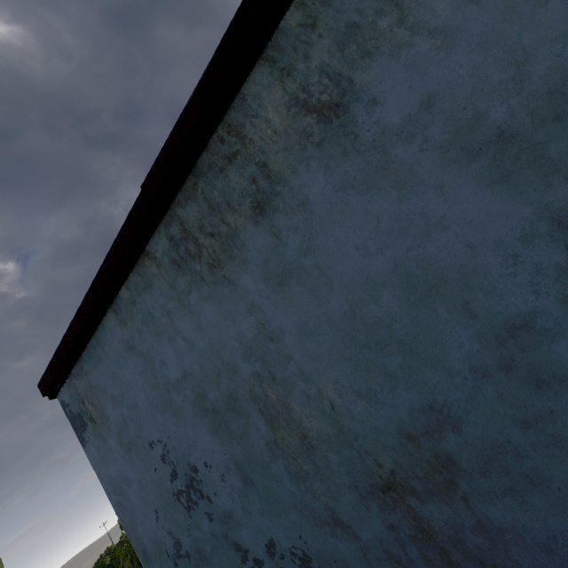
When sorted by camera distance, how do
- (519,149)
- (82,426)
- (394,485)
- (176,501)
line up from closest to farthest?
(519,149), (394,485), (176,501), (82,426)

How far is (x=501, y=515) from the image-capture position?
4.71 feet

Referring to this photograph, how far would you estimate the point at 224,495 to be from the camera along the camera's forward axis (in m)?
2.32

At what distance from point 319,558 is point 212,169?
283 cm

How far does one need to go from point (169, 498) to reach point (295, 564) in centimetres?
130

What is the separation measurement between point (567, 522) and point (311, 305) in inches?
62.1

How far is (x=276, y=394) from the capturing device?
200cm

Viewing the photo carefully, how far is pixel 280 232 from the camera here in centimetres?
187

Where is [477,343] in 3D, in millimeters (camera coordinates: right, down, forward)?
(966, 300, 1422)

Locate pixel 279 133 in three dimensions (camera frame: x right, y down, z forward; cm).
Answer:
(-3, -96, 182)

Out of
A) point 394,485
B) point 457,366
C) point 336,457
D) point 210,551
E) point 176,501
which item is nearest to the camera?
point 457,366

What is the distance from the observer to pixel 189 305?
2312 millimetres

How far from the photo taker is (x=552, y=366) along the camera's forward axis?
1.29m

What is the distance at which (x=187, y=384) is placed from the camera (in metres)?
2.40

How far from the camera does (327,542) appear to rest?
6.27ft

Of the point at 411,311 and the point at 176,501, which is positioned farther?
the point at 176,501

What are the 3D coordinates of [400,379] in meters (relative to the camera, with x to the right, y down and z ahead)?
(0.66, 0.54, 1.60)

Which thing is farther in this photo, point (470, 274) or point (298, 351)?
point (298, 351)

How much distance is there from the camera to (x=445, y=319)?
148 cm

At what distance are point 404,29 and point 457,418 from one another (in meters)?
2.03

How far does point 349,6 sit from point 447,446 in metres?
2.45

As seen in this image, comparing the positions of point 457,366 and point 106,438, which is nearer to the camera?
point 457,366

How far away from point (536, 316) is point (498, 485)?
88 centimetres
